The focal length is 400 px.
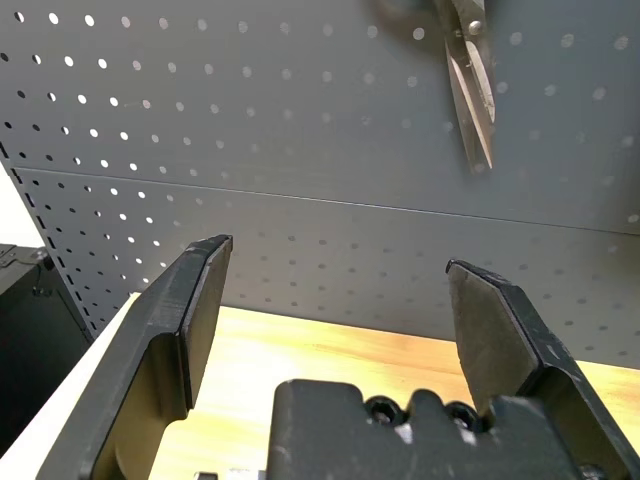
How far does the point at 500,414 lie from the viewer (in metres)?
0.06

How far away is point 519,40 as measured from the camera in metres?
0.19

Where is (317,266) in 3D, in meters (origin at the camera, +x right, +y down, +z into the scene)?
(0.002, 0.020, 0.313)

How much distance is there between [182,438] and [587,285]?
0.30 metres

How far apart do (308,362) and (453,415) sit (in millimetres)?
262

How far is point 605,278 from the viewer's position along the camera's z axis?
0.26 meters

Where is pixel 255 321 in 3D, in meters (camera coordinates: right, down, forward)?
(-0.053, 0.072, 0.351)

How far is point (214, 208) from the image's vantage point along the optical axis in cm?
30.0

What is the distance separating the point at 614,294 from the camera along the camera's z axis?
0.27 metres

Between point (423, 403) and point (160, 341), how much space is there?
1.96 inches

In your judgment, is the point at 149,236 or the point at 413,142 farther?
the point at 149,236

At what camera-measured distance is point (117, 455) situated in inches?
2.45

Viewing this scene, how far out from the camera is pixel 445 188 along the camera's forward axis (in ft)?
0.82

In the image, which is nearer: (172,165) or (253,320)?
(172,165)

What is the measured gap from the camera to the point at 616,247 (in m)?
0.25

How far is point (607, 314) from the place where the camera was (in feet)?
0.92

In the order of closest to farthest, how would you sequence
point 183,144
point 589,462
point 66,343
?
point 589,462 < point 183,144 < point 66,343

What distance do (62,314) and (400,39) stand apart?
678 mm

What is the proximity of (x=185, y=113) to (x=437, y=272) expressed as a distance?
0.21m

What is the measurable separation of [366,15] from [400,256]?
15.9cm

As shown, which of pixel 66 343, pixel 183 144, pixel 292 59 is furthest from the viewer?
pixel 66 343

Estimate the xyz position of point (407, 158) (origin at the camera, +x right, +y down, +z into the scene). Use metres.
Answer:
(0.057, -0.050, 0.242)

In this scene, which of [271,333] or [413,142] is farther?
[271,333]
